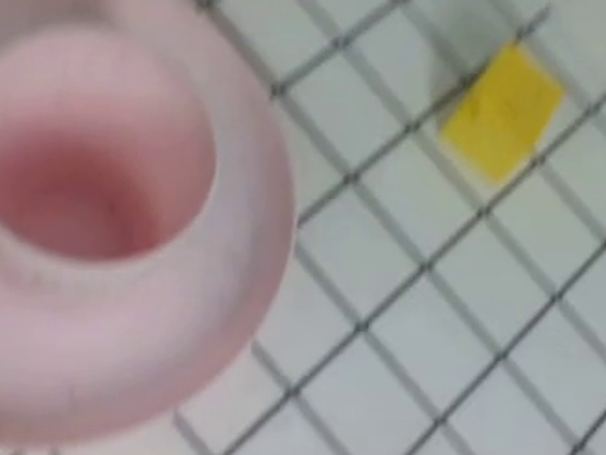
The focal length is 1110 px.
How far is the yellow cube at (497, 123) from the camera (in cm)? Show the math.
True size ≈ 5.1 cm
Edge pixels: (470, 158), (542, 68)
Size in the image = √((542 - 470)² + (158 - 68)²) = 115 px
Depth = focal length × true size / size in the image = 1110 × 5.1 / 115 = 49.2 cm
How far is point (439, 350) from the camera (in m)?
0.462
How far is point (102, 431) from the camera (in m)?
0.418
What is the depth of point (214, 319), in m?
0.444
